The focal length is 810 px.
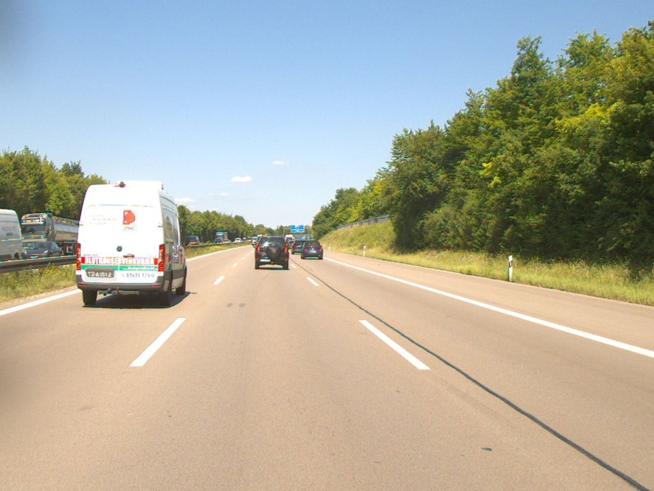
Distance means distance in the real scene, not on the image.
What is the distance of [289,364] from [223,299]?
10.4m

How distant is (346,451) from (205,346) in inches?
230

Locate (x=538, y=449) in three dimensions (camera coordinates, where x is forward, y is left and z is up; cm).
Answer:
(617, -157, -145)

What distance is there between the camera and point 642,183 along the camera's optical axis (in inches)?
1182

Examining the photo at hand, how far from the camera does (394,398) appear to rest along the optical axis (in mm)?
8014

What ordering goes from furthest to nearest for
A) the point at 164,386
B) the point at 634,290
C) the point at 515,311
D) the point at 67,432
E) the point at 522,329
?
1. the point at 634,290
2. the point at 515,311
3. the point at 522,329
4. the point at 164,386
5. the point at 67,432

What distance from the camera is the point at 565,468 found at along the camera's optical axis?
5726 mm

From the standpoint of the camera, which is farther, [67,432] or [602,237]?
[602,237]

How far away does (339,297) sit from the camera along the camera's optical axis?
71.9 ft

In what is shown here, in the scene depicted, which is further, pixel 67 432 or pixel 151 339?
pixel 151 339

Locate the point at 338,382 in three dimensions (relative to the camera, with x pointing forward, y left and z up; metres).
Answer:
(8.78, -0.12, -1.41)

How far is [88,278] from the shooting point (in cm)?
1579

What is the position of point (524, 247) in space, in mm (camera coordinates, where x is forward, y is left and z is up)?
(42329, -10140, -75)

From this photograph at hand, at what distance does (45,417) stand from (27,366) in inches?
112

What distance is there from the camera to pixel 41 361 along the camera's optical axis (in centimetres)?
976

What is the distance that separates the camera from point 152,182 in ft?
60.1

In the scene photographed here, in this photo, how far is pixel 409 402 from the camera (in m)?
7.86

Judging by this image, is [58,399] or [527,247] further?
[527,247]

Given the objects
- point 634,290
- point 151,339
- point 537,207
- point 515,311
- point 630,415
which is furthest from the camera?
point 537,207

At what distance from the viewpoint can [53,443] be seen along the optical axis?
5.92 m

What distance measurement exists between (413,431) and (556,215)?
3305cm

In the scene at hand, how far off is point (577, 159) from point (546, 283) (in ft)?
22.0

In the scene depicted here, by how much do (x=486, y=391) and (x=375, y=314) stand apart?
28.2ft
